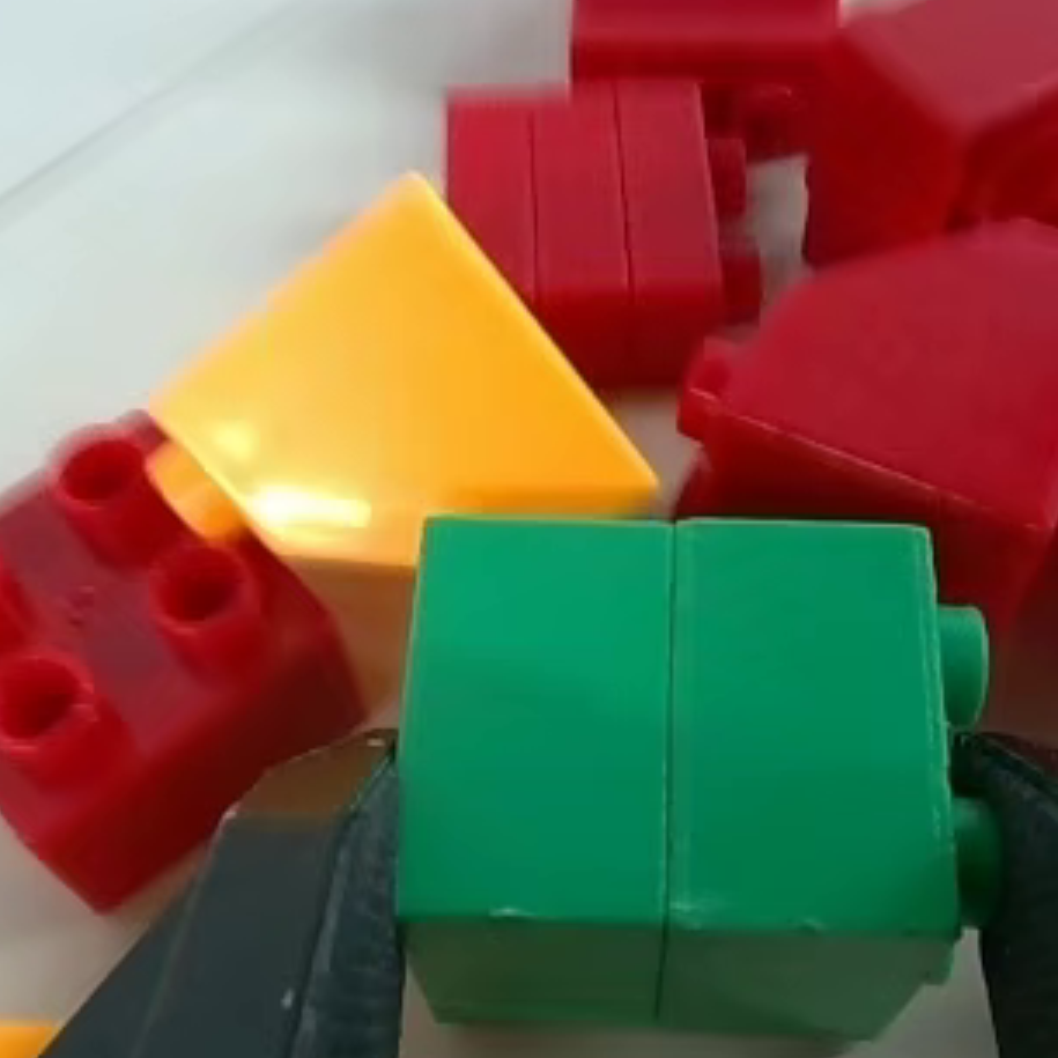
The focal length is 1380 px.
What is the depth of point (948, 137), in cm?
12.2
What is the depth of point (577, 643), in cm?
10.3
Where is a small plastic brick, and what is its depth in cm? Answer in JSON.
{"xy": [671, 778], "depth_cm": 9.6}
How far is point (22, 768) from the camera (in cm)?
10.7
